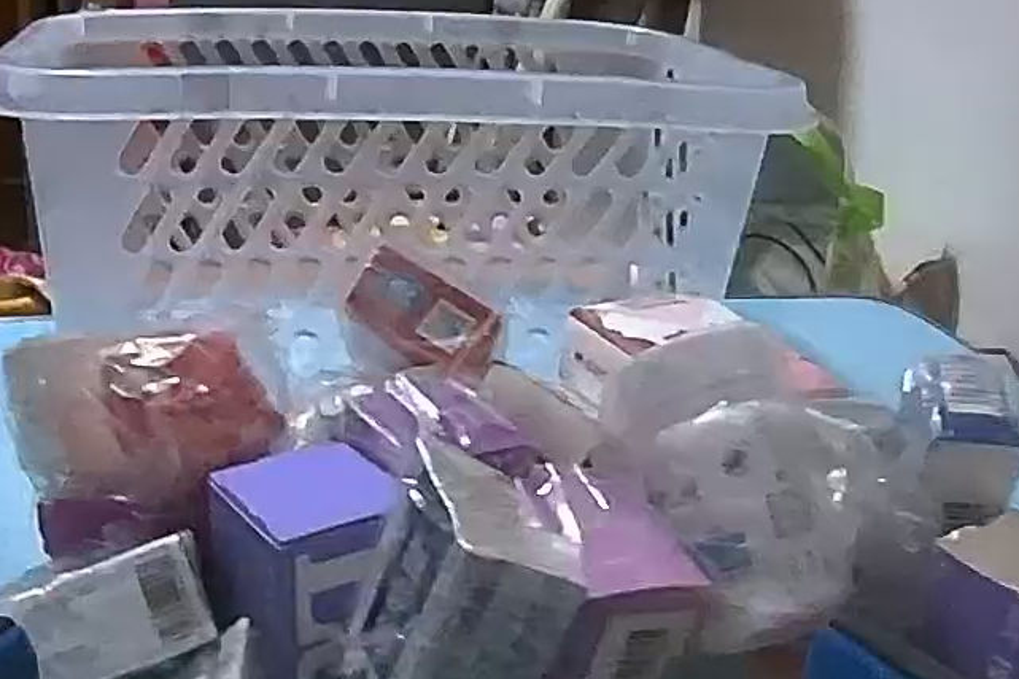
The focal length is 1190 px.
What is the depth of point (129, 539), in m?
0.289
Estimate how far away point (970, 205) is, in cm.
110.8
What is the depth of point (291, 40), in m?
0.528
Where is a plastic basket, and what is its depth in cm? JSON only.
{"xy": [239, 153], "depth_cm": 36.8}
